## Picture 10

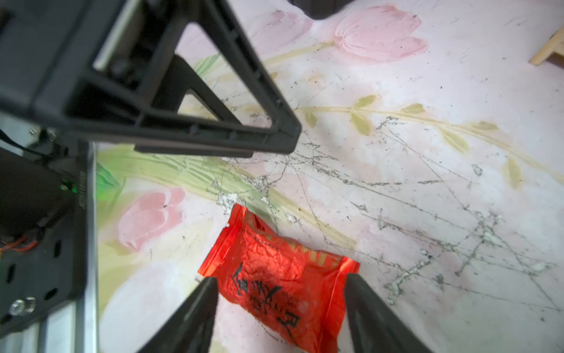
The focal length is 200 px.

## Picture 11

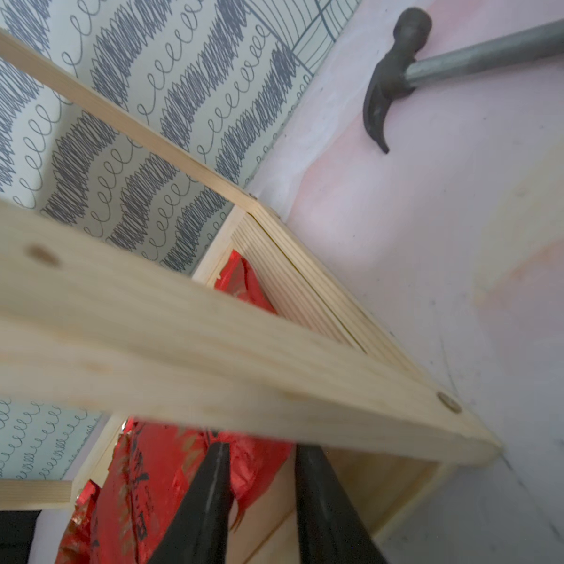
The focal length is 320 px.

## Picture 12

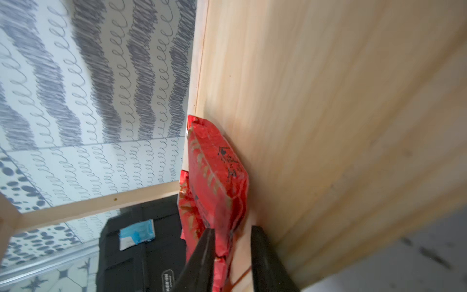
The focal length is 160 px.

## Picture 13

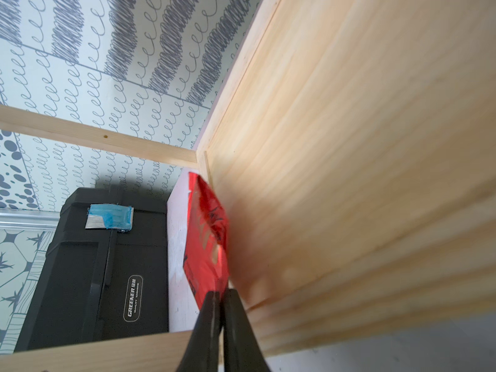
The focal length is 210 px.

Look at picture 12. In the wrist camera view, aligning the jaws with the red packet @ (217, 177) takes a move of 8 mm left and 34 mm up.
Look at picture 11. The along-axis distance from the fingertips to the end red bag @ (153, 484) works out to 19 mm.
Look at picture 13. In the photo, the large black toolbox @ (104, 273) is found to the left of the gripper.
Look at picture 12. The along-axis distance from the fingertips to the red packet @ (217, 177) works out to 8 mm.
